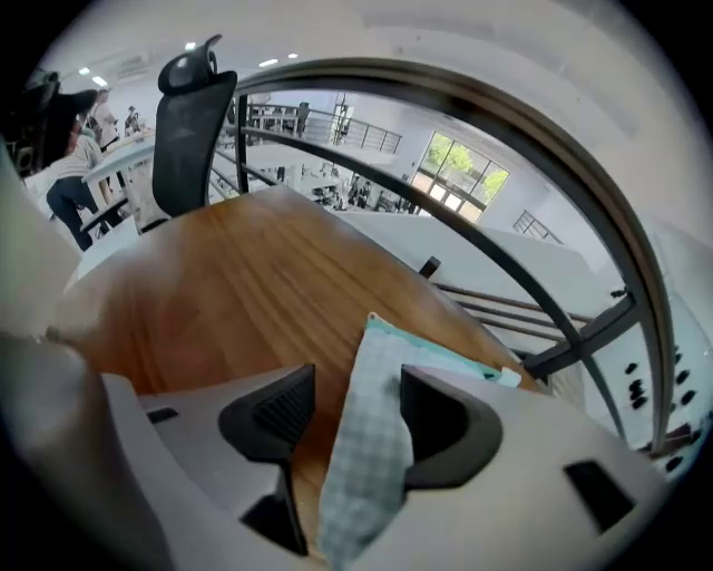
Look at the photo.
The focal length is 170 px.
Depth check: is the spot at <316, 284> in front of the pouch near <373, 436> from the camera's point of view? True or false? False
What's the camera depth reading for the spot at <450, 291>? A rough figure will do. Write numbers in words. One hundred eighty-seven centimetres
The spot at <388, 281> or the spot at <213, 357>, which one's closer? The spot at <213, 357>
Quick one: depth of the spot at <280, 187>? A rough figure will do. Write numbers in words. Thirty centimetres
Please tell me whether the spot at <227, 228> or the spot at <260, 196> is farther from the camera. The spot at <260, 196>
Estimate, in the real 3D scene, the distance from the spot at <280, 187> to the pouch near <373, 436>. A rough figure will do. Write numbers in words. Forty-one centimetres
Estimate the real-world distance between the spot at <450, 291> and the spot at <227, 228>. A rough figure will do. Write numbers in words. Two hundred fourteen centimetres
